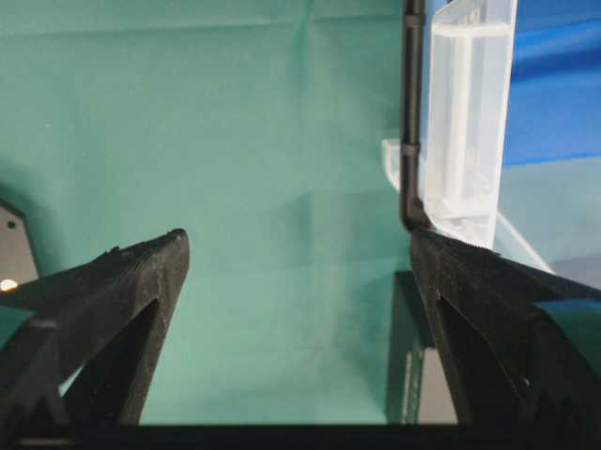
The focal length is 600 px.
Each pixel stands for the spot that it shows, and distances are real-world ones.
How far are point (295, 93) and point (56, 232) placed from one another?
183mm

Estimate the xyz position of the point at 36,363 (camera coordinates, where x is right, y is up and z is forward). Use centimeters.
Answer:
(-4.0, -2.2, 9.3)

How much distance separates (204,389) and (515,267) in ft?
1.249

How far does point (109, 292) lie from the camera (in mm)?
118

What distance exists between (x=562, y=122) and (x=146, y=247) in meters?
0.329

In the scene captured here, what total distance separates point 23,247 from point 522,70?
0.333 meters

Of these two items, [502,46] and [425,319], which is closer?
[502,46]

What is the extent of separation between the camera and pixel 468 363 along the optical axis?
133mm

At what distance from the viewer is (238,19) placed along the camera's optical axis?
348 millimetres

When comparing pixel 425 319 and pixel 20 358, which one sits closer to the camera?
pixel 20 358

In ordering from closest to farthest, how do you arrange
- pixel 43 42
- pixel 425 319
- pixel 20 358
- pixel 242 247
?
pixel 20 358 < pixel 43 42 < pixel 425 319 < pixel 242 247

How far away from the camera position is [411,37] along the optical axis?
269 mm

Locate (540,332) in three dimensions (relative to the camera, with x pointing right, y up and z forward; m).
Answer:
(0.041, -0.018, 0.097)

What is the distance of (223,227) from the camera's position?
1.333 feet

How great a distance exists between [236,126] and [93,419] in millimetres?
274

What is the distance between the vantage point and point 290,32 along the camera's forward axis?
353mm

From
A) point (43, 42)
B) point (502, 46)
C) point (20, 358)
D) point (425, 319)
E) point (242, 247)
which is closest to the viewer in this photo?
point (20, 358)

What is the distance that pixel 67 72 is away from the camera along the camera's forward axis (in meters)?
0.353

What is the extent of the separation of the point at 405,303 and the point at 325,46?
6.97 inches

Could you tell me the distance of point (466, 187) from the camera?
0.234 m

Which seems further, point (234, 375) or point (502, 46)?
point (234, 375)

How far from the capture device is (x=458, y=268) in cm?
13.3

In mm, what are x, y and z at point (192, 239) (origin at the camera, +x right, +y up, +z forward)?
(-67, -13, 409)
